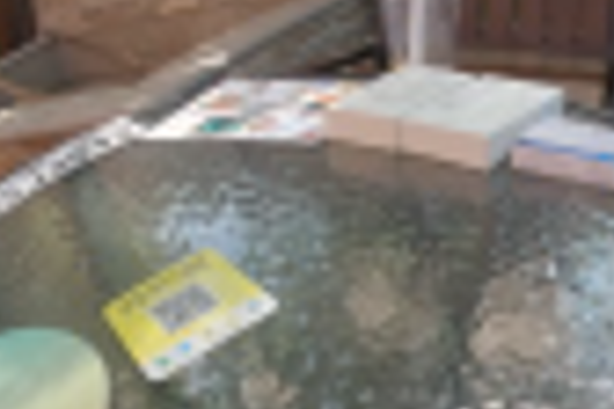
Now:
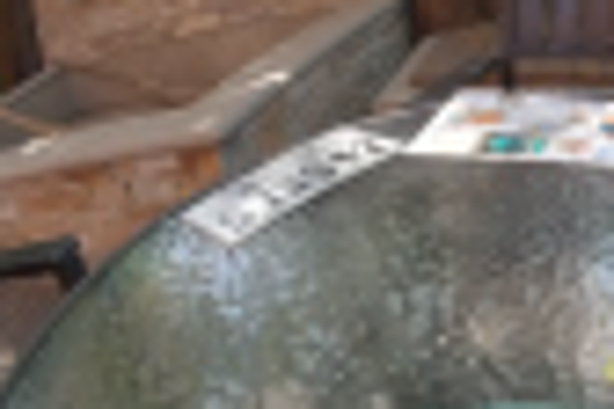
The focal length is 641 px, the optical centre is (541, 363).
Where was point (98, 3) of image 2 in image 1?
out of view
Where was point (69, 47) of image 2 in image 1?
[60, 18]
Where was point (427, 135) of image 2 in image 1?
[169, 120]
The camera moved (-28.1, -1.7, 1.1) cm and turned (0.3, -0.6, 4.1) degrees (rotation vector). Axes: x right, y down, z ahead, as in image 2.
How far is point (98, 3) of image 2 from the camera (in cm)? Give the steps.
Match in image 1: out of view, so can't triangulate
Depth ≈ 261.4 cm
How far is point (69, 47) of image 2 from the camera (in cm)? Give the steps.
Match in image 1: (60, 18)
Lens distortion: too large to triangulate
Depth ≈ 277.5 cm
